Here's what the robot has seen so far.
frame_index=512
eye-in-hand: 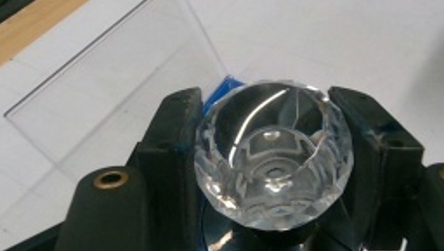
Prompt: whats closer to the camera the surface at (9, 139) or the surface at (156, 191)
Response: the surface at (156, 191)

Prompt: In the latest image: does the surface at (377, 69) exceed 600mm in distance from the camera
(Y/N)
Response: N

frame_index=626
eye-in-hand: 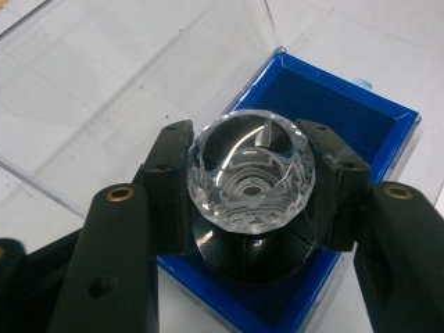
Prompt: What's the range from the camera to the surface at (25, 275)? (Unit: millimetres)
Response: 63mm

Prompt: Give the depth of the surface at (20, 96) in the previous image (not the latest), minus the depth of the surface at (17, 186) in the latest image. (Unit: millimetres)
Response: 174mm

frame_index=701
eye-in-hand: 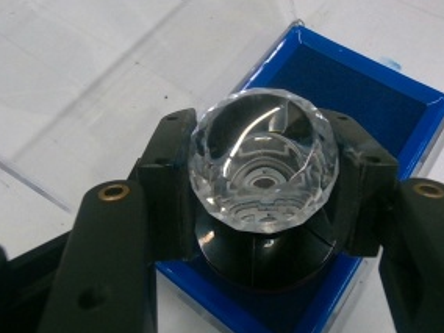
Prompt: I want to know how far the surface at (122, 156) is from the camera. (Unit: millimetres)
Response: 167mm

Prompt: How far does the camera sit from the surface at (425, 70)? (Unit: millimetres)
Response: 171mm

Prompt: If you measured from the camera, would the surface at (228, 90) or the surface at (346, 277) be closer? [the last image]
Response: the surface at (346, 277)

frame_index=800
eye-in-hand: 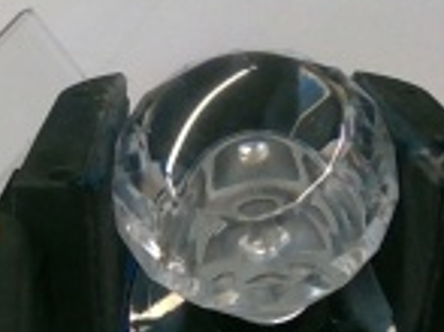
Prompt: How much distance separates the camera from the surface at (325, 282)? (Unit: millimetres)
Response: 89mm

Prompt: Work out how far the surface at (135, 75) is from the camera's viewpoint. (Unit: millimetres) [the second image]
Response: 199mm

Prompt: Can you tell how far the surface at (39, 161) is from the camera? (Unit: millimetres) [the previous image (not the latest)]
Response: 170mm

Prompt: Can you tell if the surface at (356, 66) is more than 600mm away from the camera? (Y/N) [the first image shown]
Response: N

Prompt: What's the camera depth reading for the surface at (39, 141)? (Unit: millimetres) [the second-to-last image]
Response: 175mm

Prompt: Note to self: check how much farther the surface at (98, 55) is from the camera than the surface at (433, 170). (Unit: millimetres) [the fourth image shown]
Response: 299mm

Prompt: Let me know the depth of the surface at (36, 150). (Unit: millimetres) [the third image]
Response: 173mm

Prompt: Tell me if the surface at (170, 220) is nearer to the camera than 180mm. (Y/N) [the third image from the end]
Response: Y

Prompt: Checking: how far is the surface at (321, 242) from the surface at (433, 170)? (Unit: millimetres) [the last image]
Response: 18mm

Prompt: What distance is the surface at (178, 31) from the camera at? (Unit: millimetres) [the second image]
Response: 213mm

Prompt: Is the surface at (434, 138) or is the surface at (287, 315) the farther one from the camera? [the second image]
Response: the surface at (434, 138)

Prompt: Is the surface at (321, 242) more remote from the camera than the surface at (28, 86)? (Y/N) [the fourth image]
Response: N

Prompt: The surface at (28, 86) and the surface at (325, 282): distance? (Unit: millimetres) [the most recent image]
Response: 206mm

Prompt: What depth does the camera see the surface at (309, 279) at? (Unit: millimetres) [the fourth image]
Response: 88mm

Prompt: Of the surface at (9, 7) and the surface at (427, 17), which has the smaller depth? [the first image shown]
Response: the surface at (427, 17)

